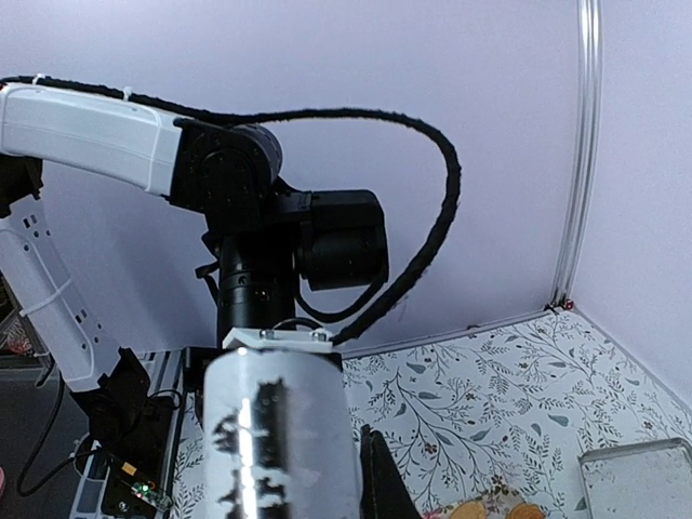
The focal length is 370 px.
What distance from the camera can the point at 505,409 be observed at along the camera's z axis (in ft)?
1.438

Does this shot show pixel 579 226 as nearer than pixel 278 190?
No

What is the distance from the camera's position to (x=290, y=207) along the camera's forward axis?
24.3 cm

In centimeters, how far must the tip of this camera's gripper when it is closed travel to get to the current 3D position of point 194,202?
18.3

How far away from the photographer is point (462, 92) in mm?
497

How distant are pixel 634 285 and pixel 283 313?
0.594 metres

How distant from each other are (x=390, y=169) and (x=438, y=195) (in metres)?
0.090

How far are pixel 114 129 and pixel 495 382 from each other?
538 mm

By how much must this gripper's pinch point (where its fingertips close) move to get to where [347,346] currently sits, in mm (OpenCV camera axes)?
(-1, 102, 538)

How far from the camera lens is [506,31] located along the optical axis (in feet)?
1.524

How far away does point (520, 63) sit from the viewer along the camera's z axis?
1.608 ft

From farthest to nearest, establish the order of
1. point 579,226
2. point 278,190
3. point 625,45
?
point 579,226
point 625,45
point 278,190

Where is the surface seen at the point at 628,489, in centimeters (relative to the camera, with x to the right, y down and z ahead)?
(32.7, 26.9, 28.2)

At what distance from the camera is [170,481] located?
0.348 metres

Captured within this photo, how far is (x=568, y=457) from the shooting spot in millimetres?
348

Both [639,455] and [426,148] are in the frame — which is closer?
[639,455]

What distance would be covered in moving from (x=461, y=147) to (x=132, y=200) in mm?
500

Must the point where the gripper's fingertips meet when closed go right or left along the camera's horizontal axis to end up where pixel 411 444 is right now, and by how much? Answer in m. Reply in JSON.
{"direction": "right", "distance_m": 0.076}

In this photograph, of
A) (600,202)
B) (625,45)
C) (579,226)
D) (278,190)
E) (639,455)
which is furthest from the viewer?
(579,226)

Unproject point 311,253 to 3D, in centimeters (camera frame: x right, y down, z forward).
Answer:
(-2.4, -0.3, 24.9)

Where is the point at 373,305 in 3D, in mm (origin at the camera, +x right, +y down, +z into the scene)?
(11, 20, 154)

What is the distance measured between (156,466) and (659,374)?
75.1cm

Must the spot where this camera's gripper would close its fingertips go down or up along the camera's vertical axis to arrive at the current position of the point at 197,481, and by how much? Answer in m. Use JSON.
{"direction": "down", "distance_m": 0.211}

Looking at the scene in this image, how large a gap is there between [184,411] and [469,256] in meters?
0.520

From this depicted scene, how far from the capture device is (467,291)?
2.122 ft

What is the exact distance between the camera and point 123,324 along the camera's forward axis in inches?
21.53
